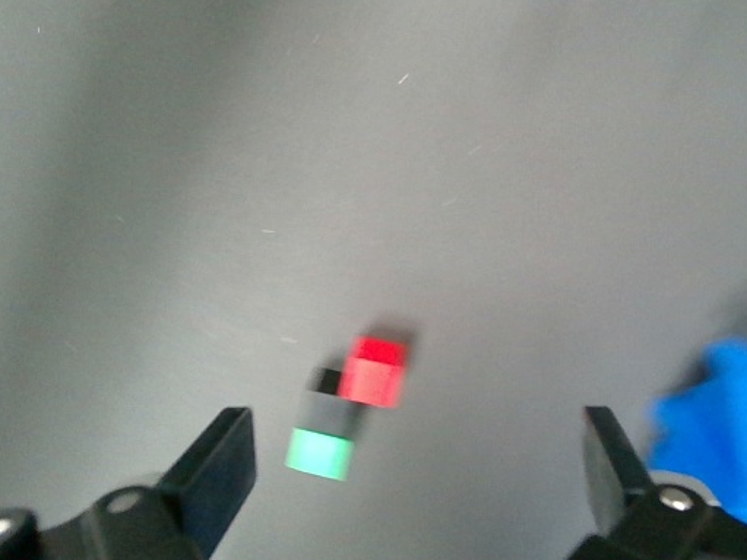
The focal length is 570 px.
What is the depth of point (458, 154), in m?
0.400
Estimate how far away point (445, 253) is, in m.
0.418
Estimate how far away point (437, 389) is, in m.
0.445
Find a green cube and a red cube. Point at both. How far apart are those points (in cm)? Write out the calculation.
Green cube: pixel (317, 453), depth ≈ 41.2 cm
Red cube: pixel (373, 373), depth ≈ 40.2 cm
Offset in the image plane ≈ 7.5 cm
Depth offset = 41.2 - 40.2 = 1.0 cm
Distance = √(offset in the image plane² + depth offset²) = √(7.5² + 1.0²) = 7.6 cm
